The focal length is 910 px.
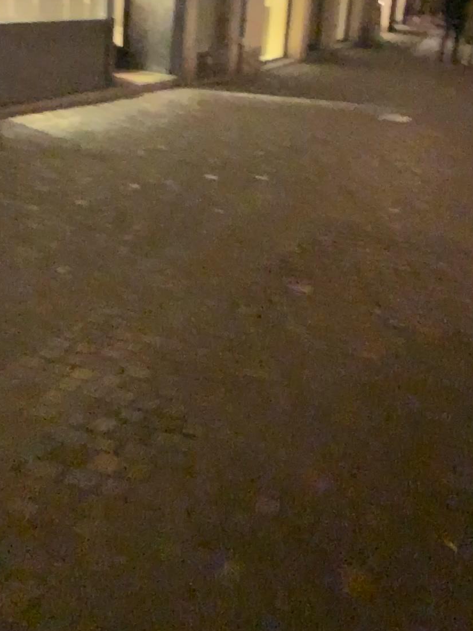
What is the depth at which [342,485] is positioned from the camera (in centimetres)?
270

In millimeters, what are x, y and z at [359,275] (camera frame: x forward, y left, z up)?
(4655, -631, 205)

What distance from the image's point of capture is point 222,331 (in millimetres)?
3803

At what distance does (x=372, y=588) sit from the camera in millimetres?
2263

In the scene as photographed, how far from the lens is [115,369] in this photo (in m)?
3.36

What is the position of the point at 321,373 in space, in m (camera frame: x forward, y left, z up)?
(3.46, -0.32, -0.22)

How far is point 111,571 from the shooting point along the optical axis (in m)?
2.24

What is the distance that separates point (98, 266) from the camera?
4.43 metres

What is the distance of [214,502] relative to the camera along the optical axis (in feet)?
8.40

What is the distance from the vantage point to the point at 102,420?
297 centimetres

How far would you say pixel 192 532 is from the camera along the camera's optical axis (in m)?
2.42
